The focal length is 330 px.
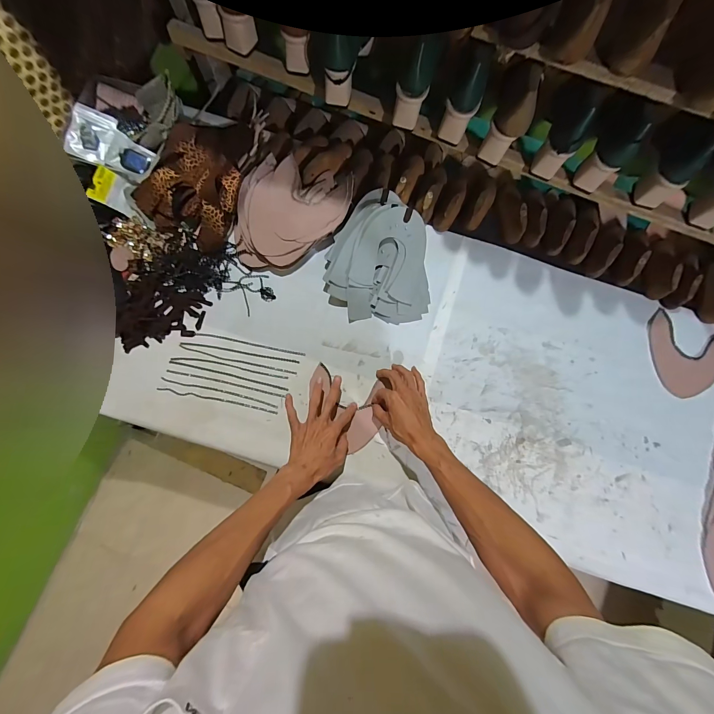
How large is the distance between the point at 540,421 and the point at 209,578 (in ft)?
2.024

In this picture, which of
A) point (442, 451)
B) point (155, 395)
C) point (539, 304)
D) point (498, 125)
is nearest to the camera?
point (442, 451)

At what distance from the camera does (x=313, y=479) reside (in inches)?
20.27

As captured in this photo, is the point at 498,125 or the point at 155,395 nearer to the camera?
the point at 498,125

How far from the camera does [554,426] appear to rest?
654 mm

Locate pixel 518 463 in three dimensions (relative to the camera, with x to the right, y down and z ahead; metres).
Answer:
(0.317, 0.209, 0.641)

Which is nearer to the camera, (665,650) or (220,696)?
(220,696)

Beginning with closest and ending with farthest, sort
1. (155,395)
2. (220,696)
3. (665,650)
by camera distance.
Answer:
(220,696) → (665,650) → (155,395)

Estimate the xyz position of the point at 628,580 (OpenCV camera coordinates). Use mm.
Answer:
(501, 411, 600)

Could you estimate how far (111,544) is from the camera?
1.363 metres

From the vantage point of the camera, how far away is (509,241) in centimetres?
71.1

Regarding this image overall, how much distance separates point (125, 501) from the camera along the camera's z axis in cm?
136.7

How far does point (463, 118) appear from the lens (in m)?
0.582

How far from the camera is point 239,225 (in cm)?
68.3

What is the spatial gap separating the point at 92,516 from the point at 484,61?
74.41 inches

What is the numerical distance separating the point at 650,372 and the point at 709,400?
0.127 metres

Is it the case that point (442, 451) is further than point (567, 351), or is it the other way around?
point (567, 351)

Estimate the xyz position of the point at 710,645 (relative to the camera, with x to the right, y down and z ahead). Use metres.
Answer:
(1.102, 0.899, 1.014)

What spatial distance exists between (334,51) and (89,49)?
592 millimetres

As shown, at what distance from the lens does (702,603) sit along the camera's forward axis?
601 mm

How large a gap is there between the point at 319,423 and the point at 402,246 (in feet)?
1.199

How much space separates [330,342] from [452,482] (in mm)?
349

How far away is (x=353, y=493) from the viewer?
54.3 centimetres
